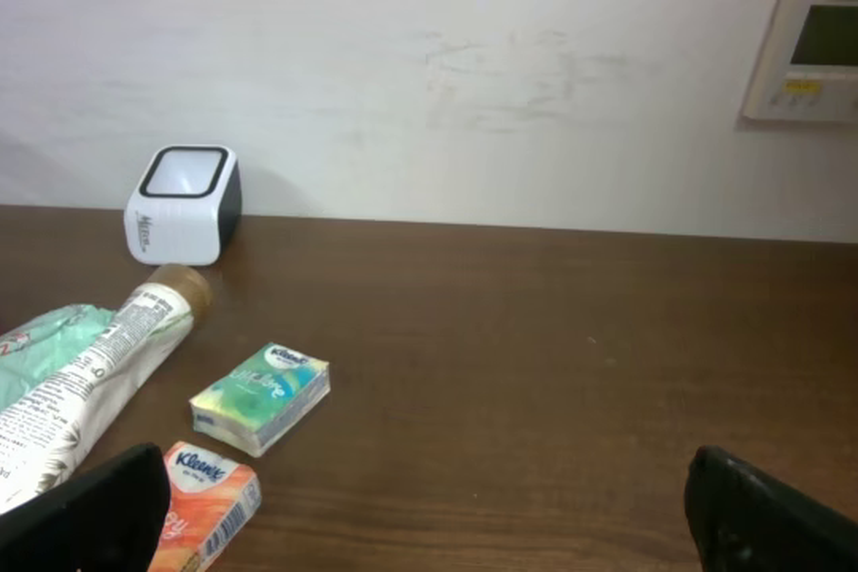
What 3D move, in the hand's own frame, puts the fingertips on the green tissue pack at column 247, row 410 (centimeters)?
left by 10.4 centimeters / down by 12.3 centimeters / forward by 17.3 centimeters
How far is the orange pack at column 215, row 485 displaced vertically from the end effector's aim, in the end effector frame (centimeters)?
down by 13.2 centimeters
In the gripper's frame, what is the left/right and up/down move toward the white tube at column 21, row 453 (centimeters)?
left by 20.9 centimeters / down by 11.9 centimeters
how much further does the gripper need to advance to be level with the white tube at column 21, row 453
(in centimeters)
~13.1 centimeters
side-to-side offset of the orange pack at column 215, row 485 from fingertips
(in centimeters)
left by 10.6 centimeters
